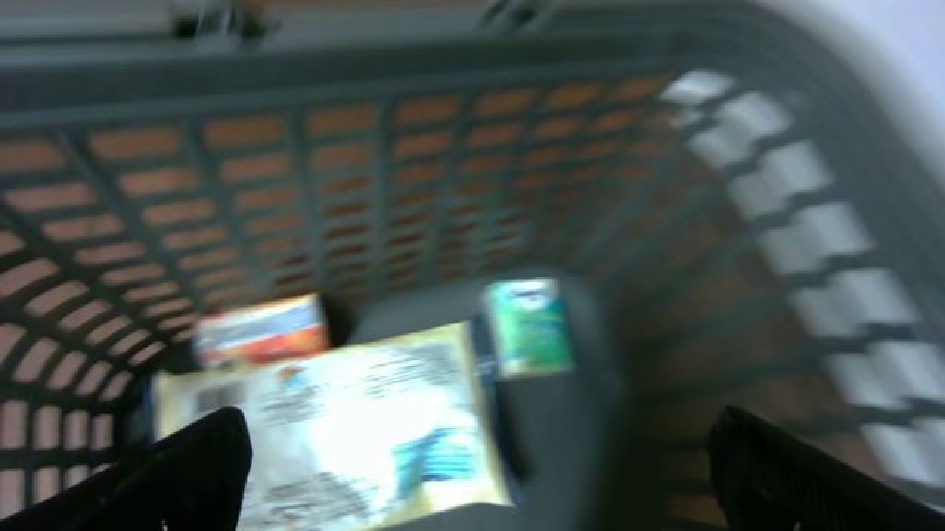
### hmm, the green packet... left of my hand or right?
1) left
2) right
2

### would 400mm of forward travel leave the gripper short of the green packet
1) Yes
2) No
2

